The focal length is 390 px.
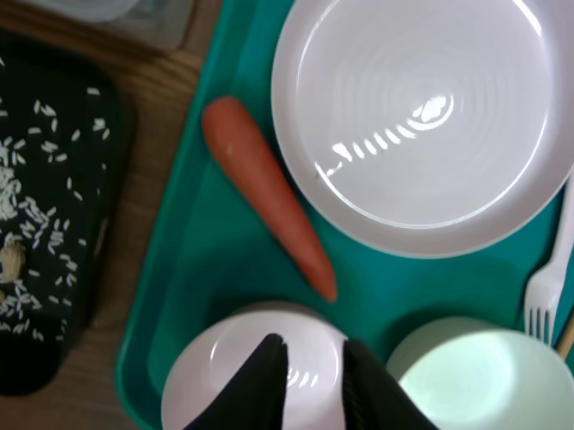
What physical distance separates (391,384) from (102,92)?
0.754 ft

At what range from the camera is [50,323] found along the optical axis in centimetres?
25.6

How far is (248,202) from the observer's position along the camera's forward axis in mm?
243

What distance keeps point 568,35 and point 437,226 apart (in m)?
0.133

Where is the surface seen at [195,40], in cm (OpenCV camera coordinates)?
(-5.3, -10.3, 23.1)

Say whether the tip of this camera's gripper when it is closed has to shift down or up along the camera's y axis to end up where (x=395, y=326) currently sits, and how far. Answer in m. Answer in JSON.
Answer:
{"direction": "down", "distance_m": 0.041}

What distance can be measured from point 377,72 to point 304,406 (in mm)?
217

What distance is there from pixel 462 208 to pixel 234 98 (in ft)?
0.504

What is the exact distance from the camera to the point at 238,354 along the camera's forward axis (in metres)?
0.234

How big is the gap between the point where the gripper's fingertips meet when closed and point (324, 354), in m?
0.153

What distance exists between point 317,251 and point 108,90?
0.153 meters

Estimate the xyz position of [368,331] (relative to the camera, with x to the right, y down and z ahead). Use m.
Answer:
(0.055, 0.078, 0.257)

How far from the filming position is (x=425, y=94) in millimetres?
230

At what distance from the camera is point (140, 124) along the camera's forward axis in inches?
9.43

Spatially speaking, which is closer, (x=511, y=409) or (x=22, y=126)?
(x=22, y=126)

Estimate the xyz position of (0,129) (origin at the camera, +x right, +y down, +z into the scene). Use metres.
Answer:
(-0.166, -0.050, 0.236)

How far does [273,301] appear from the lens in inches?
9.76

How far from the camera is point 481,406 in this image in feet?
0.853

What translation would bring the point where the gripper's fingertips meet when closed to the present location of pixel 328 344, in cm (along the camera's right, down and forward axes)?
(1.9, 4.4, 13.8)

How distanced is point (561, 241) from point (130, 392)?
291 millimetres

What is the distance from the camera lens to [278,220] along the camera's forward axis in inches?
8.76

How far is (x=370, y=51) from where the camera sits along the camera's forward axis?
22.6 centimetres

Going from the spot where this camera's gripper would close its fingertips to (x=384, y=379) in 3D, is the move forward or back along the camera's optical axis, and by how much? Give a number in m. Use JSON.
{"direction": "back", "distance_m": 0.025}

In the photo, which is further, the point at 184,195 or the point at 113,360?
the point at 113,360

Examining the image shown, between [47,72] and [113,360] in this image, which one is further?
[113,360]
